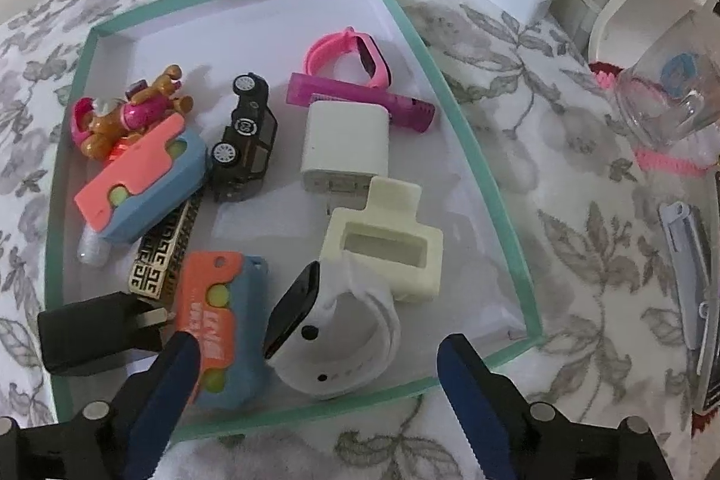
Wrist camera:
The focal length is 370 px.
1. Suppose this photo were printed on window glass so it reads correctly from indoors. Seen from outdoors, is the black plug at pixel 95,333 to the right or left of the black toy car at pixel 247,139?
right
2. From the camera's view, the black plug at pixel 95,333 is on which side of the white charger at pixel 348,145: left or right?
left
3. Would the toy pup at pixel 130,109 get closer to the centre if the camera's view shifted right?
no
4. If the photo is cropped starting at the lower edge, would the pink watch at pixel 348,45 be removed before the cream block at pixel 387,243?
no
